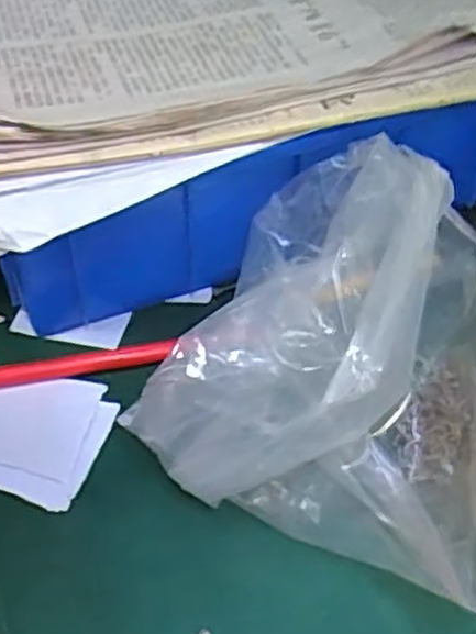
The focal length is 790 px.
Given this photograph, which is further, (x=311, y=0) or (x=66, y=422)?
(x=311, y=0)

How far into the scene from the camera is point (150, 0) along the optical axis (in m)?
0.400

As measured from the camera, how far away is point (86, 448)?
1.091ft

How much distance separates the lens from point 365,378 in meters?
0.269

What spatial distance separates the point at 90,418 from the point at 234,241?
113 millimetres

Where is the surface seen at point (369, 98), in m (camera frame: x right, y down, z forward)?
(0.057, -0.094, 0.348)

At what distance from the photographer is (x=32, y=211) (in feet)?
1.006

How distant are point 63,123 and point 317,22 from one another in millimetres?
135

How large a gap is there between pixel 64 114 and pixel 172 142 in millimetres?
46

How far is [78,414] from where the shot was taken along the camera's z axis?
345 millimetres

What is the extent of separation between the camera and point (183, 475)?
0.309 meters

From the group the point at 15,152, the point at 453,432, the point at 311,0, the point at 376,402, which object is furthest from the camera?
the point at 311,0

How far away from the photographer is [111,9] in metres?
0.390

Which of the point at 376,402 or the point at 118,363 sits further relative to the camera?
the point at 118,363

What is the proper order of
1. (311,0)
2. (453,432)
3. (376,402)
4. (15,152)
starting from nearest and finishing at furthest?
(376,402), (15,152), (453,432), (311,0)

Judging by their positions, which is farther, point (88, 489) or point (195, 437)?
point (88, 489)

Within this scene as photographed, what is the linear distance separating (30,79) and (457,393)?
0.233 m

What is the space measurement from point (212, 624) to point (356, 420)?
9.3 cm

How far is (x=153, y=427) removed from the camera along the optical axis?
0.307 metres

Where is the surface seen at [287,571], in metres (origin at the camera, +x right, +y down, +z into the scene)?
(0.019, 0.098, 0.301)

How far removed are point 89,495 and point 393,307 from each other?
14.5 centimetres

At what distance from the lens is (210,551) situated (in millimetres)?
305

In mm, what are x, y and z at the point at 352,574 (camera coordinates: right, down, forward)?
(44, 99, 301)
